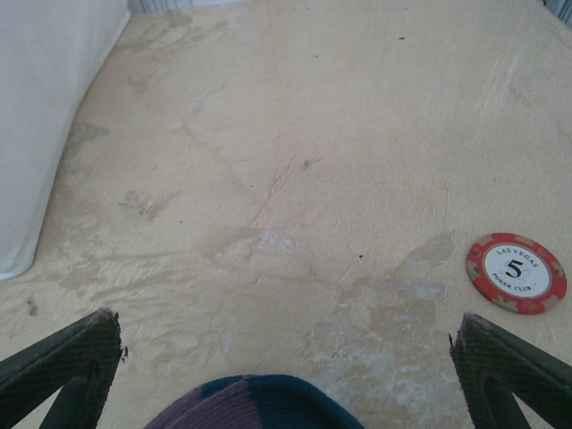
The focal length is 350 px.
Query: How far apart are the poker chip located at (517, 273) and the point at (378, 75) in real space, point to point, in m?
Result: About 0.166 m.
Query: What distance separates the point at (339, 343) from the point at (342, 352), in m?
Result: About 0.004 m.
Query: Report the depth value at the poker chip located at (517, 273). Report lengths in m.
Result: About 0.156 m.
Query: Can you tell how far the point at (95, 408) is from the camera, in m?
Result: About 0.081 m.
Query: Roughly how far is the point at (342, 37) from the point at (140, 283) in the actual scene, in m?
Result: About 0.250 m.
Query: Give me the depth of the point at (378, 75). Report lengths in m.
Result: About 0.257 m.
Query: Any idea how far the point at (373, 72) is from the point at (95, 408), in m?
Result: About 0.258 m.
